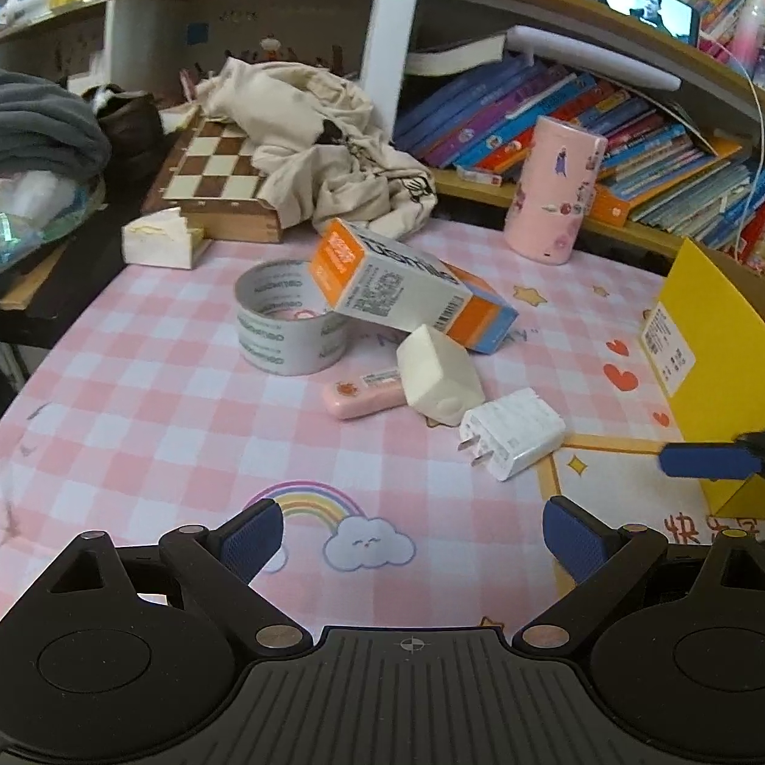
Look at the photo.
<question>A person stands in front of the camera, facing it. Which of their hands, right or left, is nearer to the pink tumbler? Answer in JSON.</question>
<answer>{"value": "left"}</answer>
<question>If the white charger and the pink eraser traded places in a tray, with the white charger moving to where the pink eraser is, which way in the image would the white charger move, left or right? Answer in JSON.</question>
<answer>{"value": "left"}</answer>
<question>If only a small patch of counter is free, is the pink tumbler the worse one to put there rather than the pink eraser? Answer in JSON.</question>
<answer>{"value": "yes"}</answer>
<question>In which direction, rightward or leftward from the camera, would a sideways sweep of the pink eraser bring it into contact with the pink tumbler? Answer in JSON.</question>
<answer>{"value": "rightward"}</answer>
<question>To slide the white charger to the horizontal centre of the photo, which way should it move, left or right? Answer in JSON.</question>
<answer>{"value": "left"}</answer>
<question>If both sat the same distance from one lamp, which of the pink tumbler or the pink eraser would cast the larger shadow? Answer in JSON.</question>
<answer>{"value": "the pink tumbler"}</answer>
